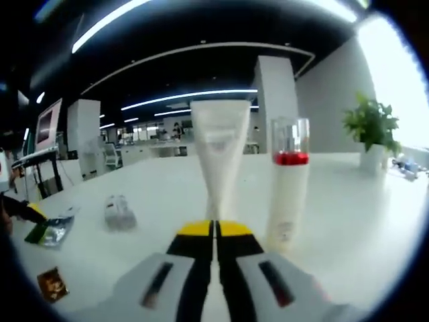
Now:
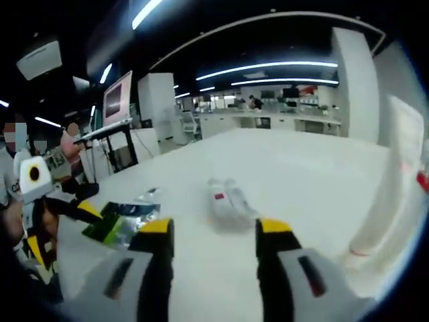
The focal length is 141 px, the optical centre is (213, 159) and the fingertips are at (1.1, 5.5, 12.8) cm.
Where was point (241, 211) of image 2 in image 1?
[122, 214]
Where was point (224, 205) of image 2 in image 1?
[112, 211]
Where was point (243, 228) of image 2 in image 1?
[126, 227]
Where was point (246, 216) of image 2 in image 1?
[126, 217]
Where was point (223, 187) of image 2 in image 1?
[115, 199]
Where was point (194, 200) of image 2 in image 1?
[97, 212]
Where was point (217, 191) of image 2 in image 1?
[110, 202]
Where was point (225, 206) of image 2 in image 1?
[113, 212]
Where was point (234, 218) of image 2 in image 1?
[118, 219]
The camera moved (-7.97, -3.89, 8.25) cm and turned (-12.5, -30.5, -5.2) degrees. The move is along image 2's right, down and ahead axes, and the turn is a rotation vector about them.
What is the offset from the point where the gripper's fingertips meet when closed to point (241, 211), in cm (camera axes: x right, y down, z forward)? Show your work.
Same point in image 1: (122, 214)
Lens distortion: too large to triangulate
Depth ≈ 18.3 cm
Right of the camera ≈ 3.9 cm
Down from the camera ≈ 7.3 cm
Offset = (right, down, depth) - fingertips = (3.9, 7.3, 18.3) - (1.1, 5.5, 12.8) = (2.8, 1.8, 5.5) cm
Would closing now pinch that exact spot? no
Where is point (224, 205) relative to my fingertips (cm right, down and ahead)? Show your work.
Same point in image 1: (112, 211)
Lens distortion: too large to triangulate
Depth ≈ 20.2 cm
Right of the camera ≈ 1.7 cm
Down from the camera ≈ 6.9 cm
Offset = (right, down, depth) - fingertips = (1.7, 6.9, 20.2) - (1.1, 5.5, 12.8) = (0.6, 1.4, 7.4) cm
Would closing now pinch that exact spot? no
